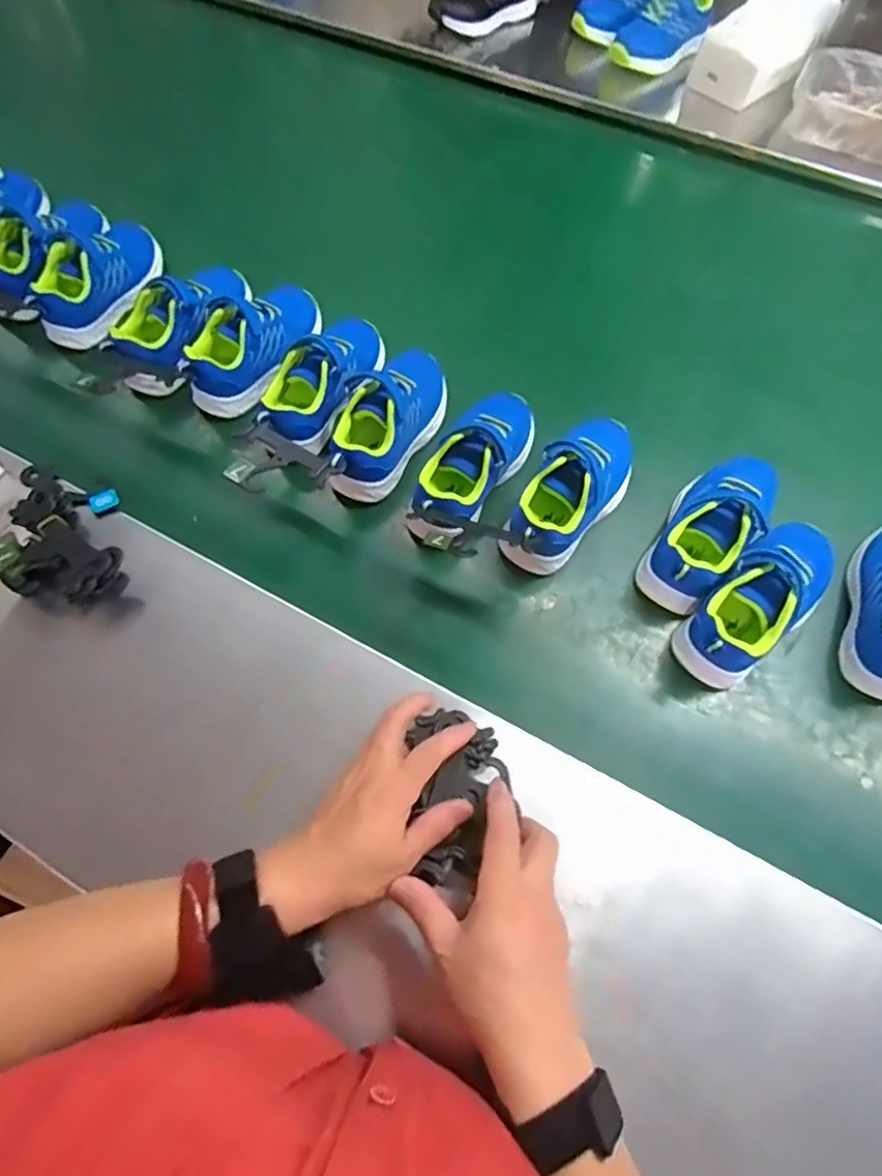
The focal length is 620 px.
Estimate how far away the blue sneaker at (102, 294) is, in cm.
66.5
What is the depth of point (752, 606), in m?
0.46
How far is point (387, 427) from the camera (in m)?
0.55
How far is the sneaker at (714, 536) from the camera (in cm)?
52.7
